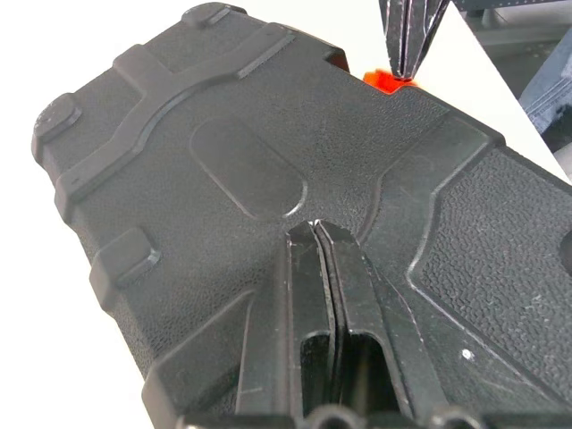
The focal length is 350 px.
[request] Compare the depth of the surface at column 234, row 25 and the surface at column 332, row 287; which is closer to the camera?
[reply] the surface at column 332, row 287
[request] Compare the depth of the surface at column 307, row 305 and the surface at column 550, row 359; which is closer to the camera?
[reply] the surface at column 307, row 305
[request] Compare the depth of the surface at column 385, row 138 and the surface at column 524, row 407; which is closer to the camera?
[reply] the surface at column 524, row 407
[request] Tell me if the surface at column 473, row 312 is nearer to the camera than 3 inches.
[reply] no
